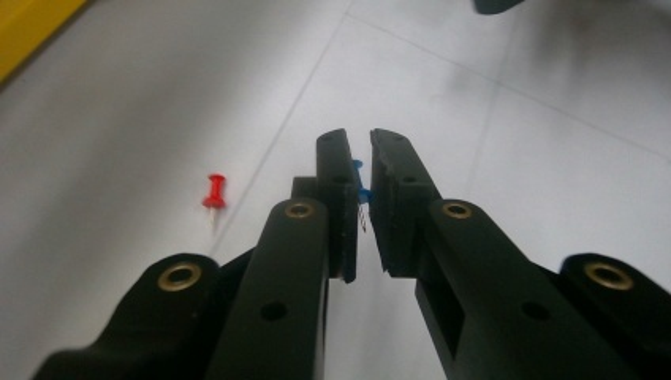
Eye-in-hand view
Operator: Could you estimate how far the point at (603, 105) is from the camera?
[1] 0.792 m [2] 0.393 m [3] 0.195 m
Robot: [3] 0.195 m
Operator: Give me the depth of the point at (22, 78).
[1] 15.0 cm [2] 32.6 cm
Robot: [1] 15.0 cm
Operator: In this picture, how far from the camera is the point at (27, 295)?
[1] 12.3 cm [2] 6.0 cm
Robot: [1] 12.3 cm
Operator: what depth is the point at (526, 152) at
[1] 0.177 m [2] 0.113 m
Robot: [1] 0.177 m
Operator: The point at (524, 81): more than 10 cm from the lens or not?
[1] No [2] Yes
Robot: [2] Yes
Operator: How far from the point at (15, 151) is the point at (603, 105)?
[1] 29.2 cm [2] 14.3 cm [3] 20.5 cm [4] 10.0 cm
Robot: [1] 29.2 cm
